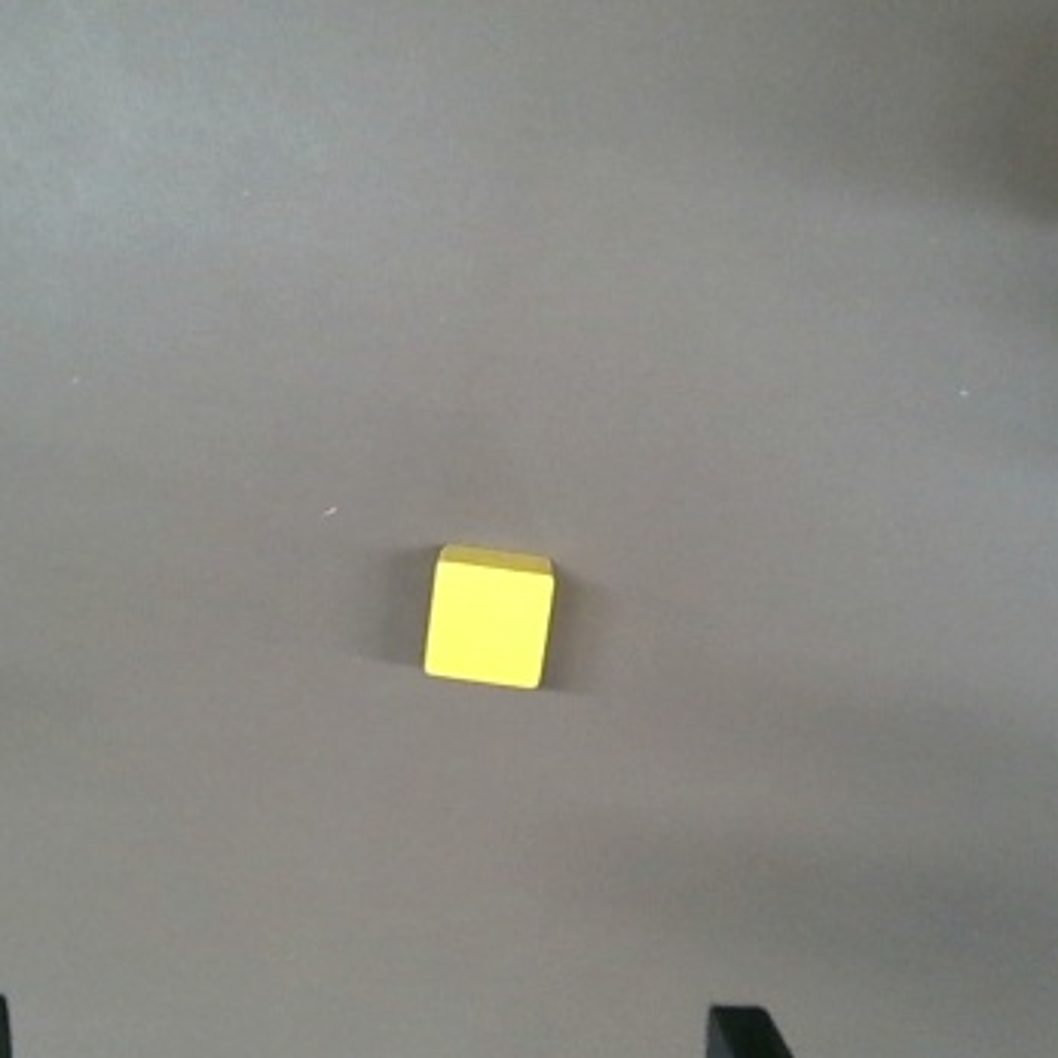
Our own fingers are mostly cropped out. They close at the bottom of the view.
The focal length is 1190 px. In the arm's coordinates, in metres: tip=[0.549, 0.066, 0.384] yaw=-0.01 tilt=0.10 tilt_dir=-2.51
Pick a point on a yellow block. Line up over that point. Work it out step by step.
Yellow block: pixel (490, 597)
Spot straight below the gripper: (478, 604)
Error right in the image ≈ 0.005 m
Error up in the image ≈ 0.003 m
Image right, in the arm's axes = (cos(yaw), sin(yaw)) = (cos(-0.01), sin(-0.01)) = (1.000, -0.010)
Image up, in the arm's axes = (-sin(yaw), cos(yaw)) = (0.010, 1.000)
Move = error right × image right + error up × image up = 0.005 × (1.000, -0.010) + 0.003 × (0.010, 1.000) = (0.005, 0.003) m
Goal = tip + move = (0.549, 0.066) + (0.005, 0.003) = (0.554, 0.069) m
Distance to move = √(0.005² + 0.003²) = 0.006 m
Lined up before moving (within 0.02 m)? 0.006 < 0.02, so yes
